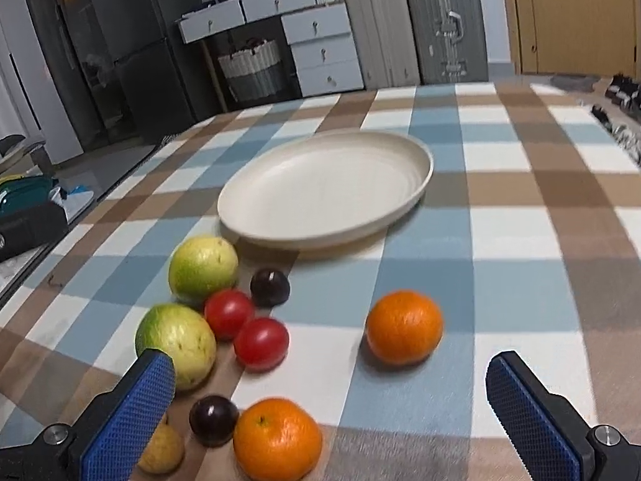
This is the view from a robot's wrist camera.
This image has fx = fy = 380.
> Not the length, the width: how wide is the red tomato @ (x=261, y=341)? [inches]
Approx. 1.3 inches.
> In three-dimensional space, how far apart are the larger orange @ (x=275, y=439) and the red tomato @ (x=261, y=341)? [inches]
Approx. 2.6 inches.
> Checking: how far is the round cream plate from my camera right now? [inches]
Approx. 14.4 inches.
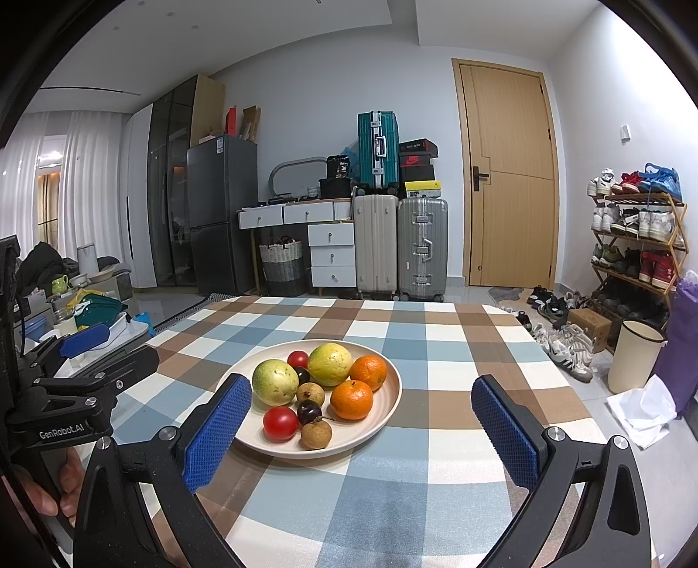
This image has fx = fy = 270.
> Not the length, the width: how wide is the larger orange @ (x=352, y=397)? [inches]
Approx. 1.6 inches.
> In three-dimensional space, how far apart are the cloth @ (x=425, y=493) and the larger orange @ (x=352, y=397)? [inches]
Approx. 4.4 inches.
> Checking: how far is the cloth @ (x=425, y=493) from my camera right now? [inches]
Approx. 6.4 inches.
